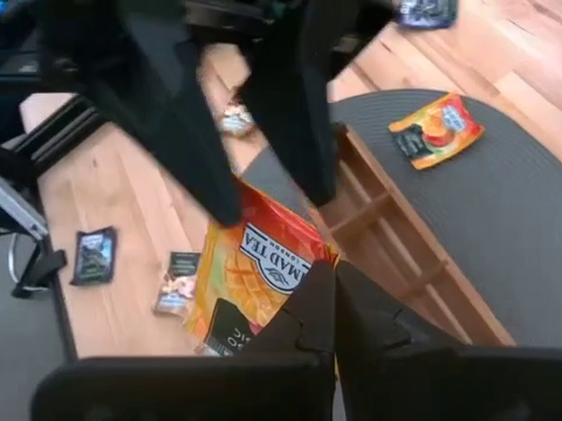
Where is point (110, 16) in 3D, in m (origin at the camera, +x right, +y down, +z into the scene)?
(-0.048, -0.055, 0.109)

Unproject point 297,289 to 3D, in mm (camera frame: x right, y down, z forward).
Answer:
(4, 17, 84)

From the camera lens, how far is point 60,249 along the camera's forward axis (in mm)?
535

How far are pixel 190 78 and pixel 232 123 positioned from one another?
0.387 meters

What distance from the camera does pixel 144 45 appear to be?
10.0 cm

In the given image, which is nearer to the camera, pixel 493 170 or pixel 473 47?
pixel 493 170

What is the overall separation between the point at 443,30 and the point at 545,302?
0.304m

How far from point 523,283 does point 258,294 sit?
0.283 meters

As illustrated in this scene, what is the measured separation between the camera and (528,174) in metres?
0.334

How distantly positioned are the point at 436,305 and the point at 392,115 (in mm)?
204

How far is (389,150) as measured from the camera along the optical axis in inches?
15.56

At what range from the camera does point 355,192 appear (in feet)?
1.264

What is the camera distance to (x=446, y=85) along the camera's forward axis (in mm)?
395

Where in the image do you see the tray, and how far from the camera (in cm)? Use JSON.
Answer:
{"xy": [389, 234], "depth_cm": 35.9}

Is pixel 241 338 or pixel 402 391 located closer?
pixel 402 391

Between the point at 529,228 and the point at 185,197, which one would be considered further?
the point at 185,197

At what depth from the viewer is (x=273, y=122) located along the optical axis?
0.495 feet

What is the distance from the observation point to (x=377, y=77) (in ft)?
1.414
